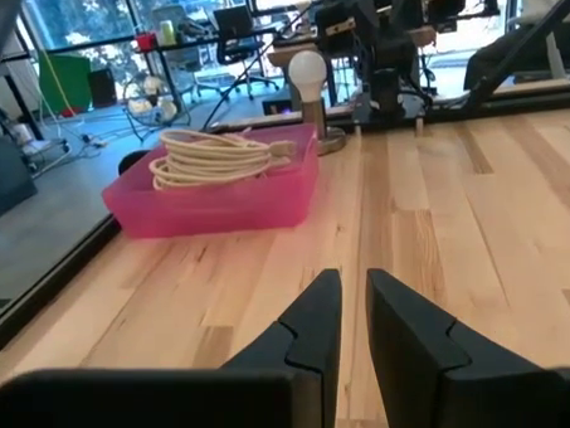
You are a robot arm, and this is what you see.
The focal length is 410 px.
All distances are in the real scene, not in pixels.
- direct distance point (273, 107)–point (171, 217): 2.247 m
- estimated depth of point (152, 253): 0.499 m
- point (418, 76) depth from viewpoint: 0.711 m
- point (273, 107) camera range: 2.647 m
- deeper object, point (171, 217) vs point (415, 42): point (415, 42)
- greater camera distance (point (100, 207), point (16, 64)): point (16, 64)
